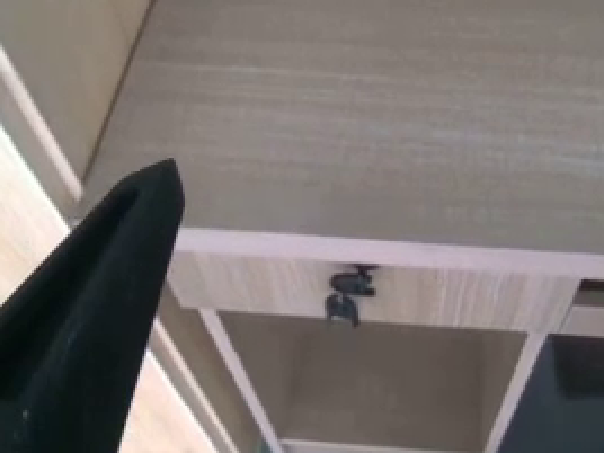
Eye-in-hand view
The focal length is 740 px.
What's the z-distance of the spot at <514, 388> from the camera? approximately 668 mm
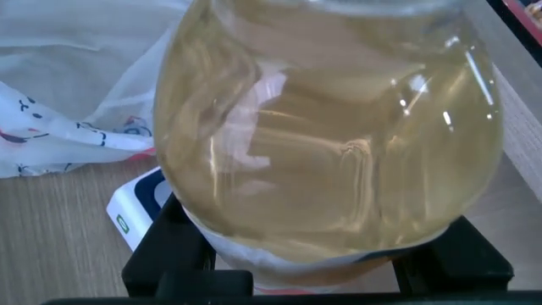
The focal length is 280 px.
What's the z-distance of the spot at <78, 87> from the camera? approximately 398 mm
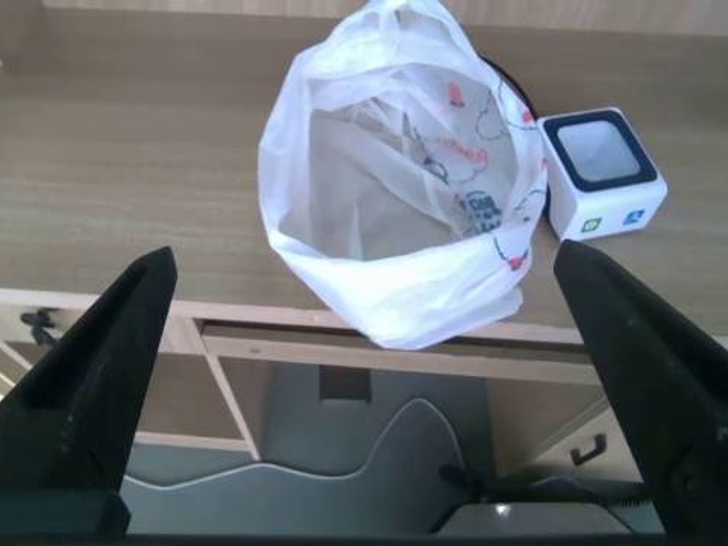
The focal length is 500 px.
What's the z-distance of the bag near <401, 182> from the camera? approximately 495 mm
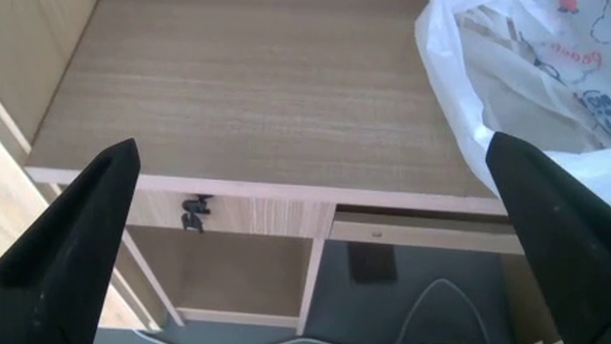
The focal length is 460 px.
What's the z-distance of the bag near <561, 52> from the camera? approximately 541 mm
